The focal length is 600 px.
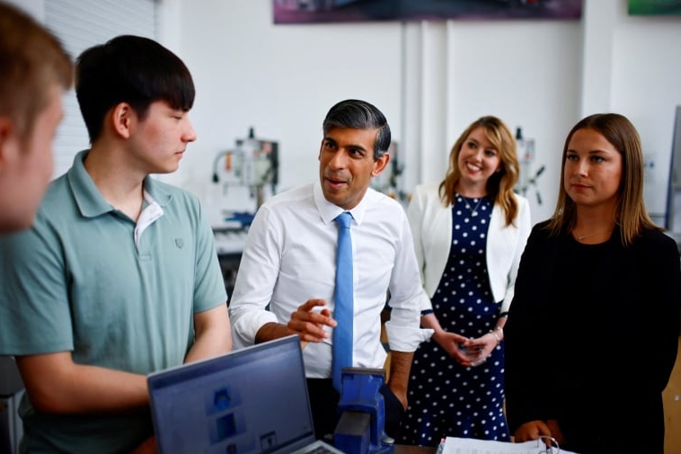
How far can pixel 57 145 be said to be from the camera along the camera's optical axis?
3.46 meters

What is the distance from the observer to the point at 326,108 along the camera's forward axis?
4379 millimetres

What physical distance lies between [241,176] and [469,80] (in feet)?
5.72

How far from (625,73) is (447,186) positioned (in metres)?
2.35

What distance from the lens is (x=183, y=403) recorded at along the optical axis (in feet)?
3.25

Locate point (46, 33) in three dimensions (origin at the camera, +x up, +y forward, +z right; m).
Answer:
(0.21, 0.66, -0.32)

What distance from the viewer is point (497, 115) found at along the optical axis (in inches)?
167

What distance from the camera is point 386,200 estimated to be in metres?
1.87

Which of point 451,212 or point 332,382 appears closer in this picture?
point 332,382

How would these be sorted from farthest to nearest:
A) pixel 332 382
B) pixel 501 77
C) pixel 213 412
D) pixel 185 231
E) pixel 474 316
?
pixel 501 77 > pixel 474 316 > pixel 332 382 > pixel 185 231 > pixel 213 412

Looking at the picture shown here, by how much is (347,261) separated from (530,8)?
3.12m

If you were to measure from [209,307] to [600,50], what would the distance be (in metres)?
3.60

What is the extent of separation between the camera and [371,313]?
177 centimetres

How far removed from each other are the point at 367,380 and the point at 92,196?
68 cm

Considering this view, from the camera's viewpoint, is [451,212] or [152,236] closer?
[152,236]

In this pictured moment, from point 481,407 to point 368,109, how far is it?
1355 mm

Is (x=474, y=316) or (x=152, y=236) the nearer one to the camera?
(x=152, y=236)

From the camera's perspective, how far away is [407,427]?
8.00ft

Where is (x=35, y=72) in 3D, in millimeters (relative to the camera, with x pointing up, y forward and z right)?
(161, 624, -318)

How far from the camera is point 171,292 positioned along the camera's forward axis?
3.90ft

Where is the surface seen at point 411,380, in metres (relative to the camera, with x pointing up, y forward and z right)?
(-0.63, 2.47, 0.29)

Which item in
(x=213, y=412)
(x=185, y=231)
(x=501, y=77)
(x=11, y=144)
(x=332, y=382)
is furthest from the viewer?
(x=501, y=77)

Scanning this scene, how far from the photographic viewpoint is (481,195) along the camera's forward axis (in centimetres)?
246
